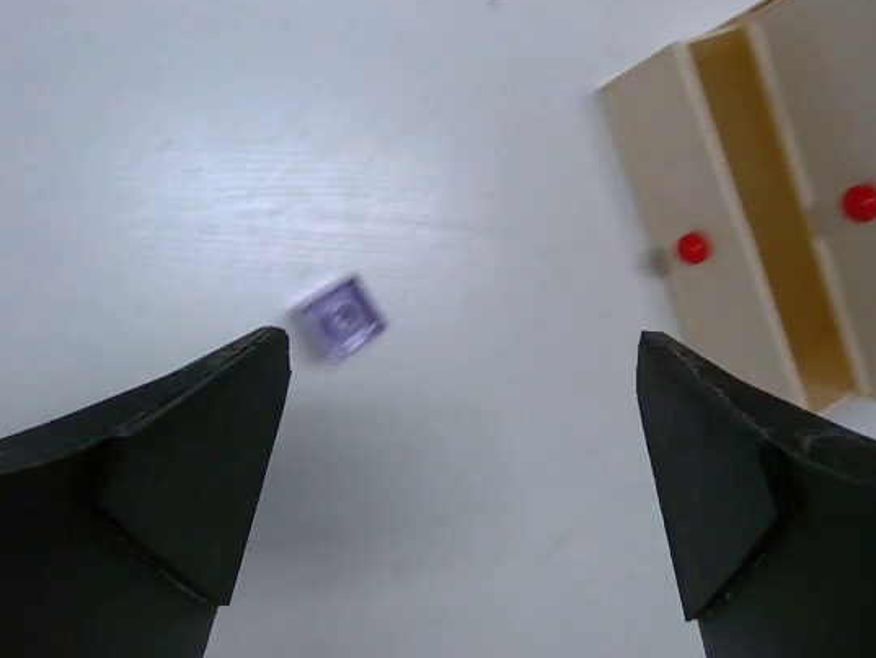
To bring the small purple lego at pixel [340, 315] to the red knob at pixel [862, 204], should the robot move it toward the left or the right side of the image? right
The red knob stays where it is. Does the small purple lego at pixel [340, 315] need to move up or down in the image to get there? up
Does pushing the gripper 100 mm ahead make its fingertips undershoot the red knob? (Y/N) Y
